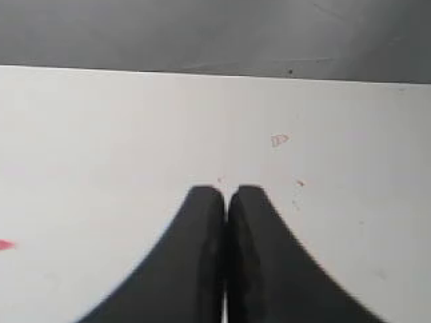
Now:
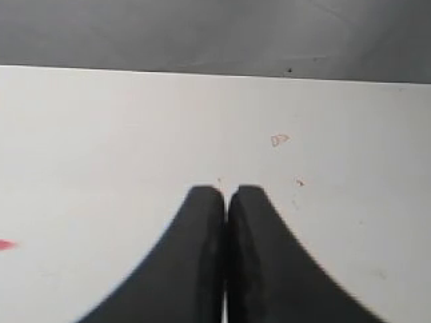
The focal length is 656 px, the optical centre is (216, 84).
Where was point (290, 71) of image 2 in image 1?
[290, 72]
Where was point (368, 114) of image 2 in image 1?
[369, 114]
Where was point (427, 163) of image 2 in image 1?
[428, 163]
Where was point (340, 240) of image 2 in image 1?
[342, 241]
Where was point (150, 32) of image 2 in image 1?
[149, 33]
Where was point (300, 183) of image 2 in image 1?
[301, 183]
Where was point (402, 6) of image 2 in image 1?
[402, 6]
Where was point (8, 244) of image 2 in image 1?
[8, 245]
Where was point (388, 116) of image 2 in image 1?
[389, 117]
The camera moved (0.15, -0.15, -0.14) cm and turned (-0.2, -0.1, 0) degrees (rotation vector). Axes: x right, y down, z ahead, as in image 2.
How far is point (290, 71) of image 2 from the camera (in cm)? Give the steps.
Match in image 1: (290, 72)
Lens distortion: small
Without the rotation = (290, 72) rotated by (0.2, 0.1, 0) degrees = (291, 70)
Shift in x = 291 - 290 = 1 px, too small to triangulate
Depth by eye ≈ 98.4 cm
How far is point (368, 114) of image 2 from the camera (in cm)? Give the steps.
Match in image 1: (369, 114)
Lens distortion: small
Without the rotation = (369, 114) rotated by (0.2, 0.1, 0) degrees = (370, 112)
Shift in x = 370 - 368 = 2 px, too small to triangulate
Depth by eye ≈ 62.9 cm
